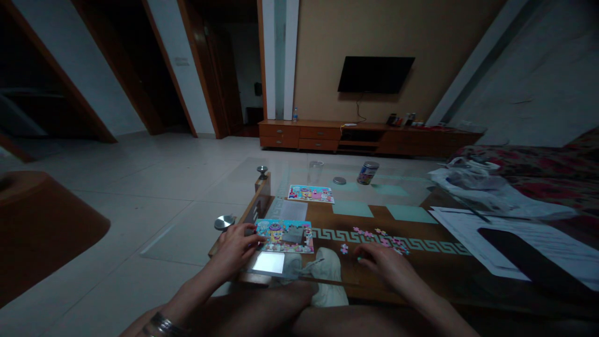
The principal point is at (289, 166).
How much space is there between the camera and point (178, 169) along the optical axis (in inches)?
54.56

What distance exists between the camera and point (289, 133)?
1.70 m

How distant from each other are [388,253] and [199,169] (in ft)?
5.16

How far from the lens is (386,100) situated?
1.75m

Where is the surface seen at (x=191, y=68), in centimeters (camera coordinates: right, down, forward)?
(-110.1, -145.9, 163.8)

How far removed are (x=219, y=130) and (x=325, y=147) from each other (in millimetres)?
1691

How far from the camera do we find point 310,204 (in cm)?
85.6

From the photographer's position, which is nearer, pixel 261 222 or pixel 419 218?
pixel 261 222

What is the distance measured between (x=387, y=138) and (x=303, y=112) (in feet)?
3.53

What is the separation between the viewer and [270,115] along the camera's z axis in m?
1.91

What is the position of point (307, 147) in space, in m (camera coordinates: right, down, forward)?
(0.224, -0.317, 1.828)

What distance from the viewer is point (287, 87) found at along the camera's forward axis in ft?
5.56

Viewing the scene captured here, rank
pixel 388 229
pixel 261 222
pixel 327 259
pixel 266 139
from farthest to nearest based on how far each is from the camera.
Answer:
pixel 266 139 → pixel 388 229 → pixel 327 259 → pixel 261 222

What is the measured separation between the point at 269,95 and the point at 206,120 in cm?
107.9

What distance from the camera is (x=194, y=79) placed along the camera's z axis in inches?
68.74

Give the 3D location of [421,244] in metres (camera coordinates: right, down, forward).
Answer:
(0.328, 0.259, 0.363)

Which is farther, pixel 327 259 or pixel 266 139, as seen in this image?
pixel 266 139

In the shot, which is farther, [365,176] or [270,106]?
[270,106]

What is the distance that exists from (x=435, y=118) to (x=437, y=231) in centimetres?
193.6

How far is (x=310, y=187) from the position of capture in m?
0.56

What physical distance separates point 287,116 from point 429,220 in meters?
1.83

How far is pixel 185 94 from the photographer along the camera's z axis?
1890 millimetres

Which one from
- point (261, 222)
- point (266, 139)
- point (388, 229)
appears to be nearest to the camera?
point (261, 222)
